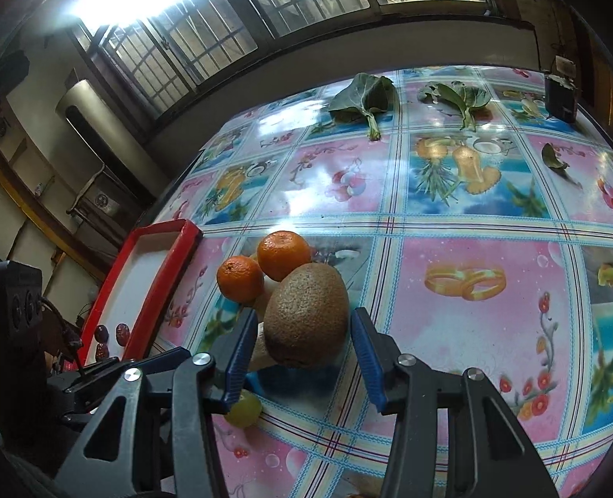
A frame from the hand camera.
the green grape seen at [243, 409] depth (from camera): 0.114 m.
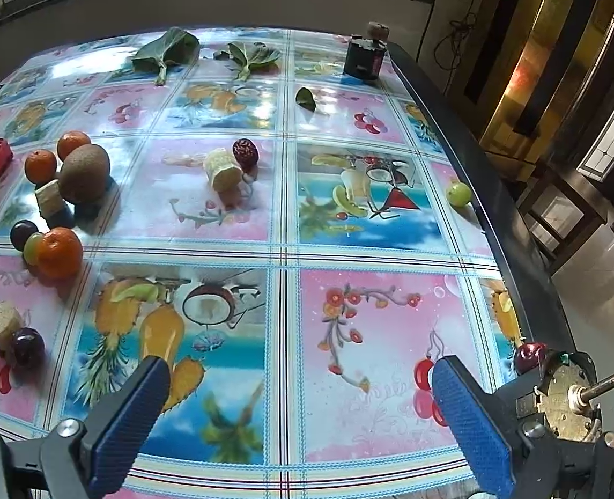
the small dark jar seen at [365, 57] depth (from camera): 0.424 m.
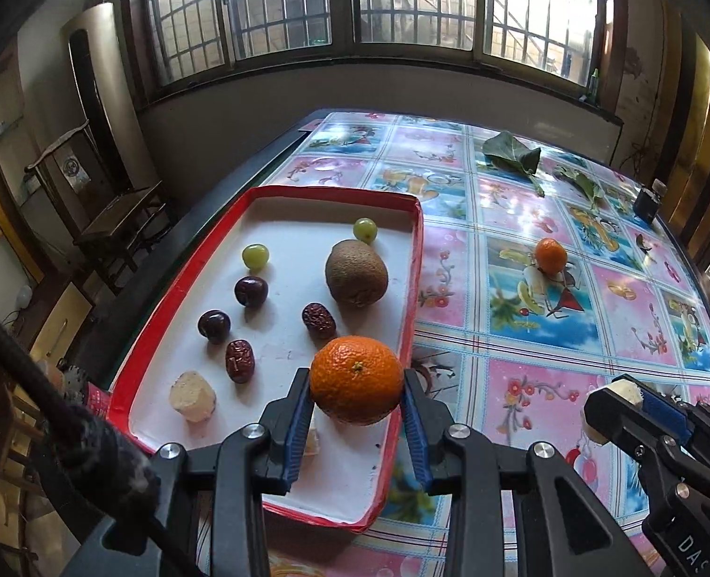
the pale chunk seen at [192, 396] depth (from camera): 0.157 m.
